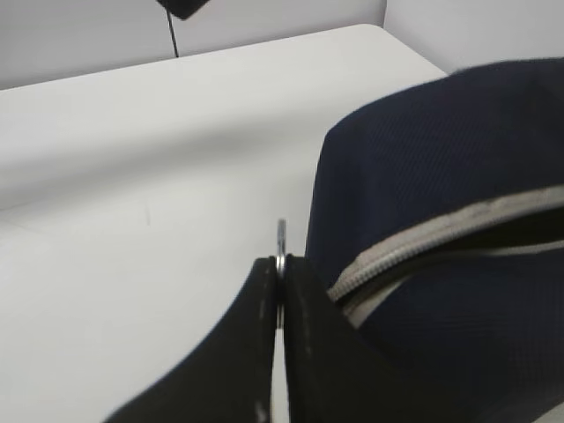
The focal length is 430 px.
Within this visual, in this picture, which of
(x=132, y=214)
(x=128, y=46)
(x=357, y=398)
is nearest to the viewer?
(x=357, y=398)

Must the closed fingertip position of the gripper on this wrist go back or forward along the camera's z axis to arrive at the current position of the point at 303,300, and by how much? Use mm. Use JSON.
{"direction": "back", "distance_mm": 29}

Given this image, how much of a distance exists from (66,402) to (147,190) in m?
0.211

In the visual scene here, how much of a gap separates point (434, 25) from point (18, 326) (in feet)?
2.090

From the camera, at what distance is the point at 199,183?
0.449 metres

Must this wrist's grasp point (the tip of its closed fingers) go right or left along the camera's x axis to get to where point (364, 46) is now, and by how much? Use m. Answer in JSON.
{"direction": "right", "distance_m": 0.127}

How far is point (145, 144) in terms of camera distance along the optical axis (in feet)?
1.656

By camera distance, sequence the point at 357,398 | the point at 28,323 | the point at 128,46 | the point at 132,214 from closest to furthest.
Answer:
the point at 357,398, the point at 28,323, the point at 132,214, the point at 128,46

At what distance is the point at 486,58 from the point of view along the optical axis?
0.558 metres

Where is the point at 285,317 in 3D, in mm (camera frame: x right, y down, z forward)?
(0, 28, 99)

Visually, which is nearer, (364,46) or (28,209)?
(28,209)

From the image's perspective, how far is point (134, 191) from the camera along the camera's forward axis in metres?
0.443

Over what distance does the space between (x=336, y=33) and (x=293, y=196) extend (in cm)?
40.8

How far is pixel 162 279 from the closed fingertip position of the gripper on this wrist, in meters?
0.262

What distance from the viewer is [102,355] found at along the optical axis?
31.1cm

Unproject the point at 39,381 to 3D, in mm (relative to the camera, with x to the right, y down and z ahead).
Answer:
(-168, 128, 299)

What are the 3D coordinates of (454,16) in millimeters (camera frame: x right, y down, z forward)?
(235, -247, 602)

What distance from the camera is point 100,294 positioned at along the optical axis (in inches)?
13.78

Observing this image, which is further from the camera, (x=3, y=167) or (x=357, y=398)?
(x=3, y=167)

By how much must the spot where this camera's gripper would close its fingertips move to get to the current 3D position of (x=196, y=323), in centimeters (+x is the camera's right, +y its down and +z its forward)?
(-6.5, 7.1, 20.6)

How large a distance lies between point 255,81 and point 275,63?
6.2cm

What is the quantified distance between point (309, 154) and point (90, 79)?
36.5 cm

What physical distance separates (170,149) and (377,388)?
0.463 m

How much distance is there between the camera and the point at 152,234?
39.7cm

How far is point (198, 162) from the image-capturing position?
1.561 ft

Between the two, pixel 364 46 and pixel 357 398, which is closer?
pixel 357 398

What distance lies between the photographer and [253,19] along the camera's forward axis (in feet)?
2.232
